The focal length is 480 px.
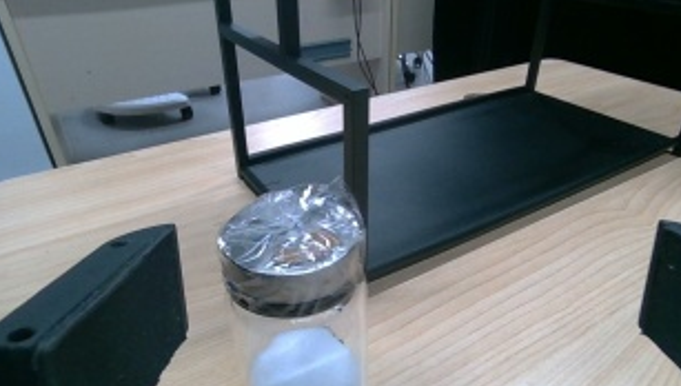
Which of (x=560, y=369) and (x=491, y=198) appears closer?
(x=560, y=369)

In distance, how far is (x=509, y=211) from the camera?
0.399 metres

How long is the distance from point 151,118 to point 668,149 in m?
2.316

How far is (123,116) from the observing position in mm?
2421

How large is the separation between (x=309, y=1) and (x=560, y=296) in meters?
1.634

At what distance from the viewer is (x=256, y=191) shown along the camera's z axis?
1.507 feet

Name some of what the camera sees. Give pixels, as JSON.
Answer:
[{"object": "silver foil-wrapped lid", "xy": [291, 245]}]

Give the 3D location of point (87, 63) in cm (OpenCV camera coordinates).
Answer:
(-77.9, -40.0, 152.9)

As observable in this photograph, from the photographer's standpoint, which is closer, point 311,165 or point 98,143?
point 311,165

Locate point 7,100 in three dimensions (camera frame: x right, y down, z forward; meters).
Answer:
(-0.978, -0.270, 1.460)

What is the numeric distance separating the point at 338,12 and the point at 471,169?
1.506m

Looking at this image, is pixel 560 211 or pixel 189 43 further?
pixel 189 43

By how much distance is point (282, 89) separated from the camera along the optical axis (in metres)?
2.661

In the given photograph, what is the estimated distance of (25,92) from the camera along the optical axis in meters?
1.469

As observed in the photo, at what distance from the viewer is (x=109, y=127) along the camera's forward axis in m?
2.335

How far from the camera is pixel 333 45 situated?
185.9 cm

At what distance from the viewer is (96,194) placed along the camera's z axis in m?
0.467

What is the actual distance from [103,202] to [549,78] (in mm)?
640
